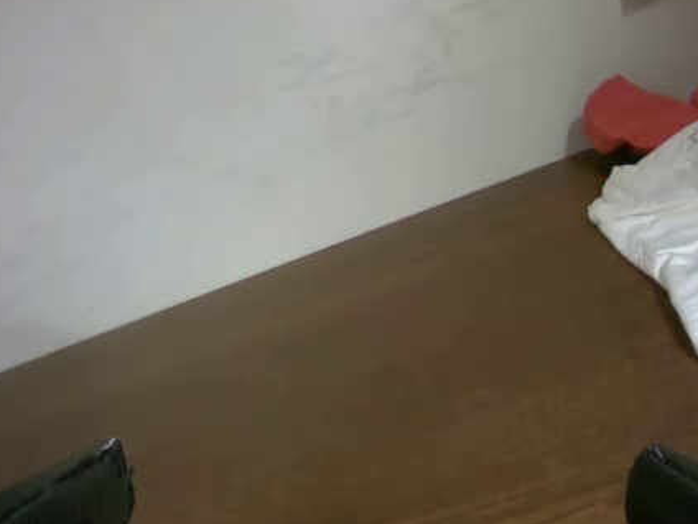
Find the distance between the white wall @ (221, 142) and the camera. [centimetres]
Maybe 59.1 centimetres.
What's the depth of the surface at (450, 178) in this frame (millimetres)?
Somewhere near 621 millimetres.
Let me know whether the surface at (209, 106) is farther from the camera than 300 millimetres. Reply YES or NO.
YES
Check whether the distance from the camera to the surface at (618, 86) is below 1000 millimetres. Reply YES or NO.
YES
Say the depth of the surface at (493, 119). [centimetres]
I'd say 59.5 centimetres.
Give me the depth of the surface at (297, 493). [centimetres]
33.2 centimetres.
